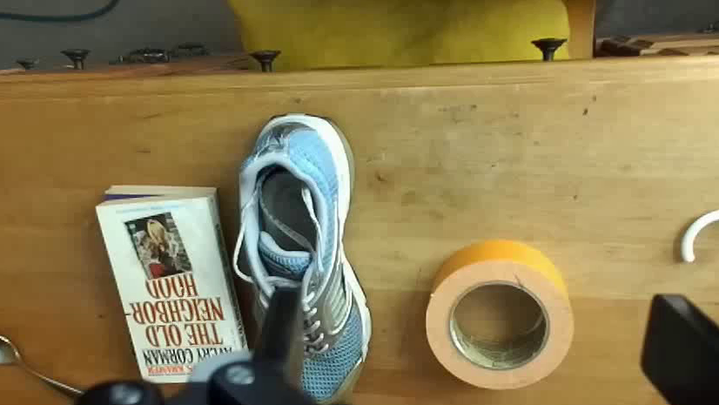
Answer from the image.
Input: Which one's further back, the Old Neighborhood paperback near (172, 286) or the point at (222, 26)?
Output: point at (222, 26)
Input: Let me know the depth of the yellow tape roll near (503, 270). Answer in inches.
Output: 19.8
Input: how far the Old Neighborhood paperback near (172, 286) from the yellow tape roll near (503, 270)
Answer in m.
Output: 0.287
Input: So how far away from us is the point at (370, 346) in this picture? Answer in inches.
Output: 23.4
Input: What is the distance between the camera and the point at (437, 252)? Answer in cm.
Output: 55.8
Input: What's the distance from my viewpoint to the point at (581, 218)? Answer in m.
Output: 0.527
